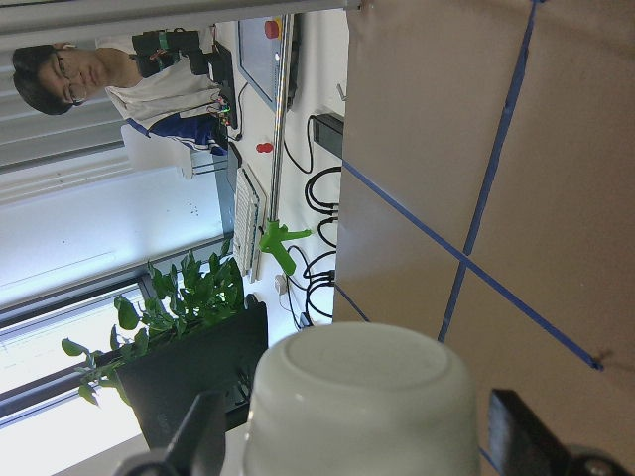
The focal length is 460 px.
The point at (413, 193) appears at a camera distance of 537 mm.
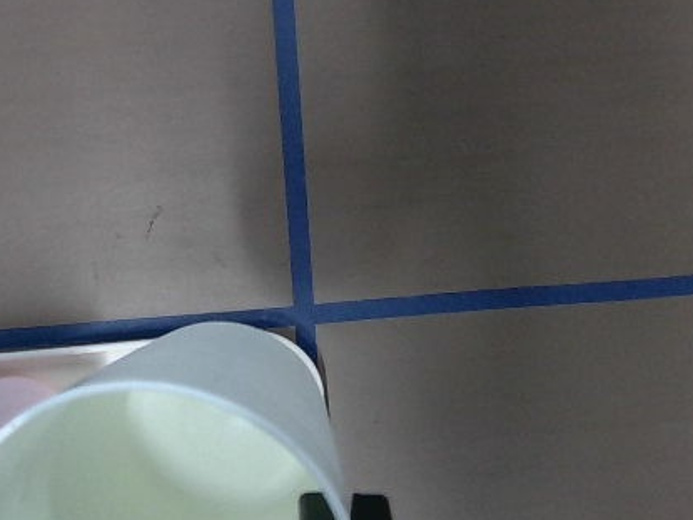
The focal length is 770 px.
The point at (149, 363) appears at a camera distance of 165 mm.
